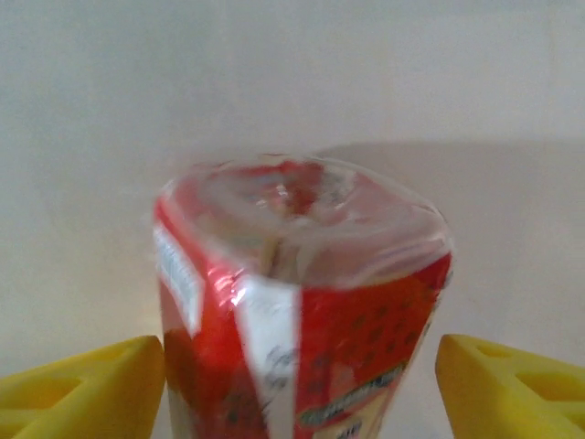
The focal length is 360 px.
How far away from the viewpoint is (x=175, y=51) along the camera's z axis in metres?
0.086

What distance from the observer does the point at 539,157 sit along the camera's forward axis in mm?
146

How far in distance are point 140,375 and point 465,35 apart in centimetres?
13.1

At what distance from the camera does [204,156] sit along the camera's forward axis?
9.9 centimetres

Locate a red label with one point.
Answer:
(343,334)

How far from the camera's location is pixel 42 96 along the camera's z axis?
0.080 m

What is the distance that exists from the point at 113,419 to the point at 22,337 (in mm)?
55

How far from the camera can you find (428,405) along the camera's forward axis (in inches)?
7.92

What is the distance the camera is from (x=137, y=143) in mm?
91

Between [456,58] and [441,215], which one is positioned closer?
[456,58]

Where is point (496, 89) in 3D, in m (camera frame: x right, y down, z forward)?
(0.071, -0.045, 0.124)

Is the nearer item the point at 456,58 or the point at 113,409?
the point at 113,409

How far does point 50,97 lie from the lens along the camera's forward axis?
0.266 ft

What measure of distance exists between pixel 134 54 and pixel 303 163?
0.051m

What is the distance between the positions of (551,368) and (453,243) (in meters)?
0.077

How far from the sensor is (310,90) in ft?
0.331

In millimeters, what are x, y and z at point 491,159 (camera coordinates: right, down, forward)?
(76, -23, 137)
